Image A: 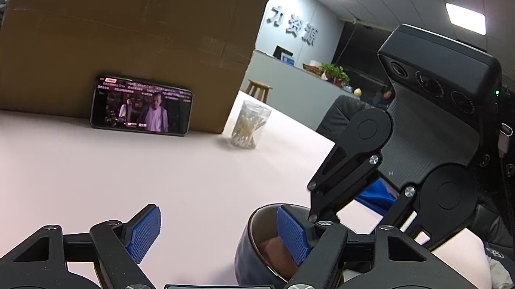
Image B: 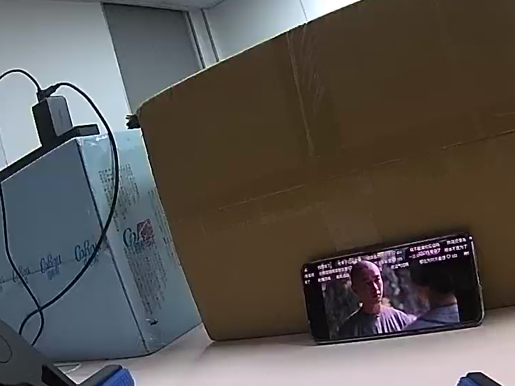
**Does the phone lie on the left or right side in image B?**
right

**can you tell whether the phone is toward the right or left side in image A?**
left

